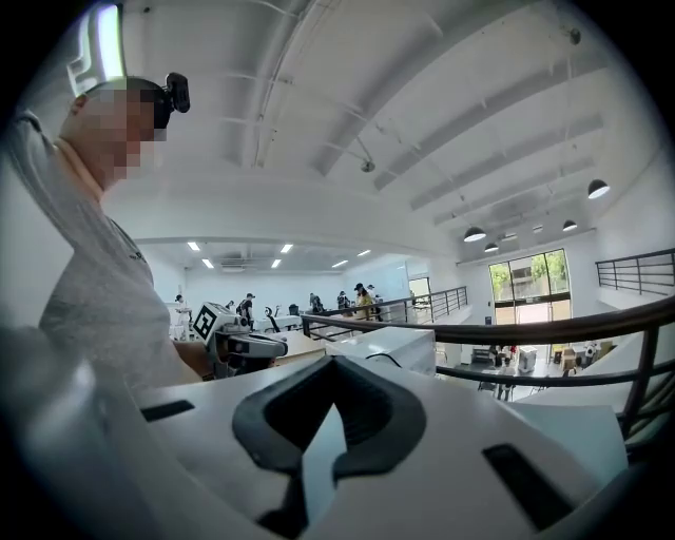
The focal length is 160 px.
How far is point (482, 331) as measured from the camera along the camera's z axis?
48.4cm

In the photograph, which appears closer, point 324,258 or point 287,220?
point 287,220

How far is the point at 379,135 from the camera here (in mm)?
2073

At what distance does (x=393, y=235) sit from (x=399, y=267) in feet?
6.110

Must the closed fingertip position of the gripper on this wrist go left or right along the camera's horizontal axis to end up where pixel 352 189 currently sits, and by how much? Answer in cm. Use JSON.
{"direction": "right", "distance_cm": 32.0}

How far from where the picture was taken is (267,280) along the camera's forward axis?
5.829 m

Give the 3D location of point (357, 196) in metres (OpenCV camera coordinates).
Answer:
(0.415, -1.656, 3.219)

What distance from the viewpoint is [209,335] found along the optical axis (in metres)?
0.233

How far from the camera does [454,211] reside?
4.243 meters

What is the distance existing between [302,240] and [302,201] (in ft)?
2.326

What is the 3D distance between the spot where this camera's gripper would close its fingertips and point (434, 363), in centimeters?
74.1

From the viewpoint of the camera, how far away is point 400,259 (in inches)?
202.88

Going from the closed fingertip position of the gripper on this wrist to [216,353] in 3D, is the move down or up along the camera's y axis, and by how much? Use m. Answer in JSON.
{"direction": "down", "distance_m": 0.089}

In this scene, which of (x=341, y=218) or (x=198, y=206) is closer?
(x=198, y=206)

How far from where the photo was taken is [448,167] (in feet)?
8.889

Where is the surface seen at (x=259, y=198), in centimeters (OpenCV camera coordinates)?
(-119.1, -115.0, 217.7)

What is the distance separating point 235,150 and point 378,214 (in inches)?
117.52

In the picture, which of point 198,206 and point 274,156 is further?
point 274,156

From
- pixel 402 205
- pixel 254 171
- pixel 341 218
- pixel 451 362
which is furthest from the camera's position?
pixel 451 362

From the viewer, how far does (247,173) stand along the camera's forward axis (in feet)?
6.705

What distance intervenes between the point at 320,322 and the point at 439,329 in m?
1.309

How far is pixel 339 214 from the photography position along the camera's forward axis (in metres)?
2.894

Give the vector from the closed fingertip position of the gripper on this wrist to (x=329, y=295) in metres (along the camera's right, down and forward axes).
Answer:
(-0.332, 0.877, 6.516)

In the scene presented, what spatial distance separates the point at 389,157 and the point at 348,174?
87.5 cm

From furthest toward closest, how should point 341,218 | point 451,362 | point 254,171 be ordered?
point 451,362, point 341,218, point 254,171

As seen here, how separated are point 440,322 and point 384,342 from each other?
4.664 metres

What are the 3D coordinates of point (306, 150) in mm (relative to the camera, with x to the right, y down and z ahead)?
(-512, -2023, 2209)
